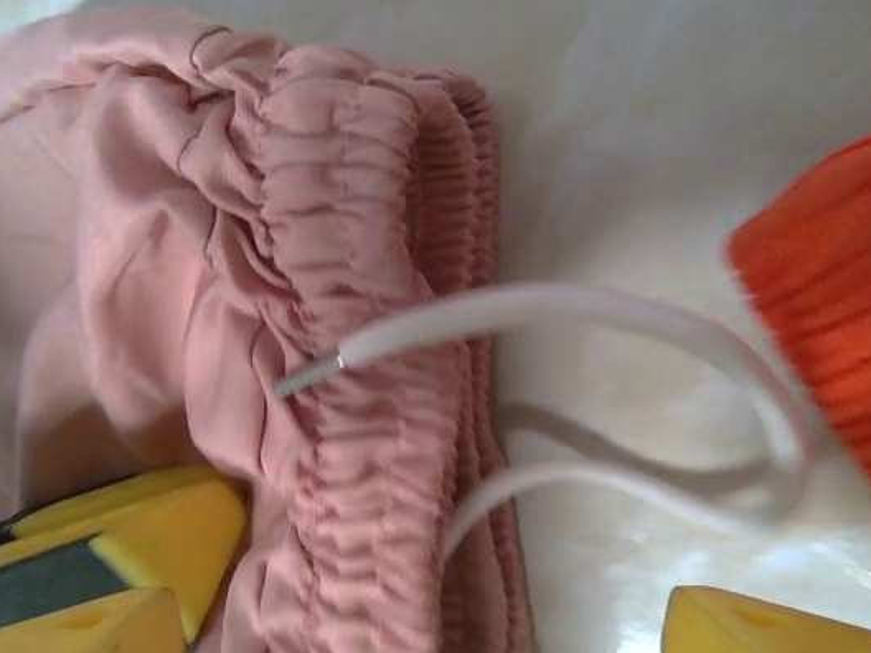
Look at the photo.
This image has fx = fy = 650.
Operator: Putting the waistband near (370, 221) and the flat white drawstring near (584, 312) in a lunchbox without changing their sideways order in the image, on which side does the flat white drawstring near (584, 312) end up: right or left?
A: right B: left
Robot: A
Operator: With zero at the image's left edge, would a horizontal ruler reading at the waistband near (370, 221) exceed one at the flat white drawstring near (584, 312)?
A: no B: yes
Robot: A
